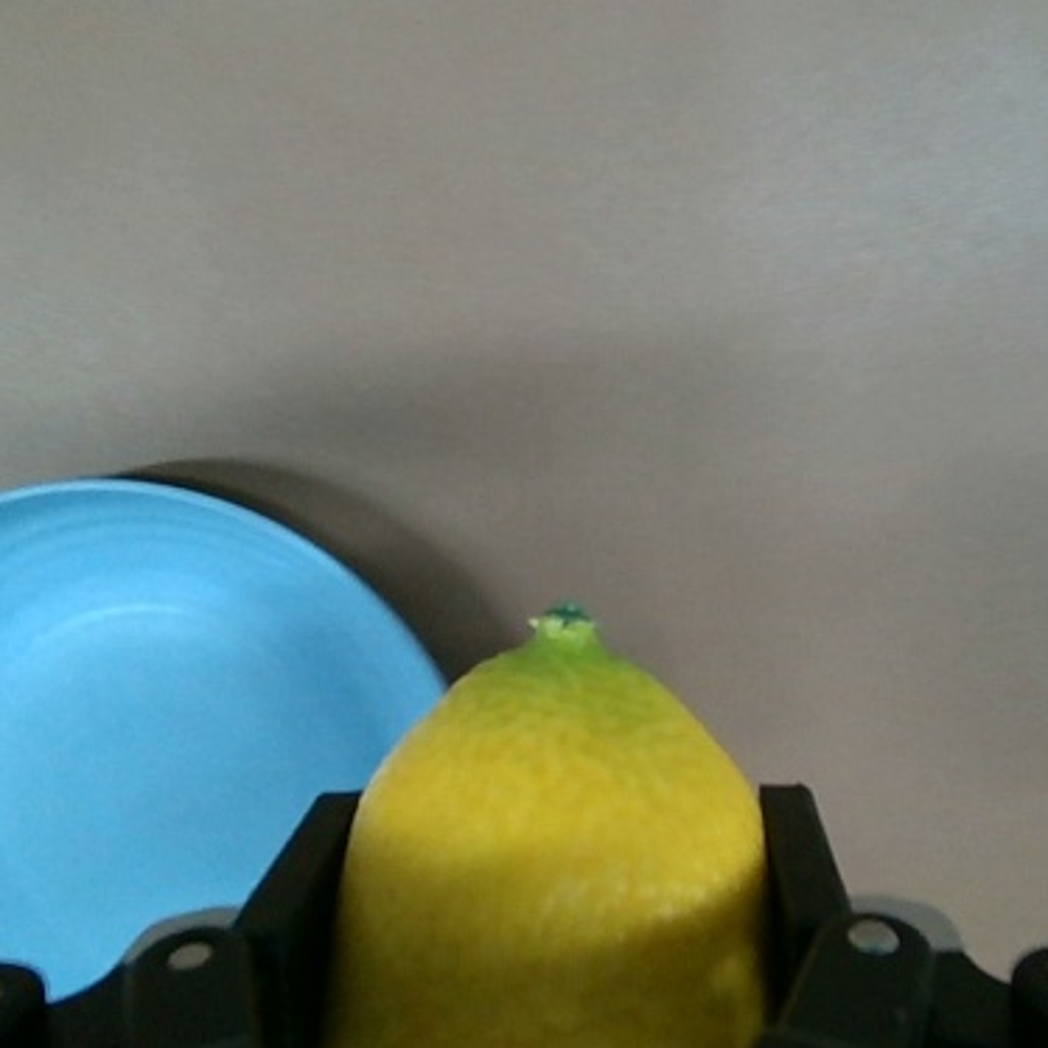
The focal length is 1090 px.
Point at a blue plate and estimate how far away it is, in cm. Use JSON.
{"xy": [63, 718], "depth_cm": 30.2}
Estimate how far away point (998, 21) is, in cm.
27.7
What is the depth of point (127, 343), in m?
0.297
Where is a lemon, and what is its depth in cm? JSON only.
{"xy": [550, 914], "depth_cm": 11.9}
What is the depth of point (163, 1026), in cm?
9.8
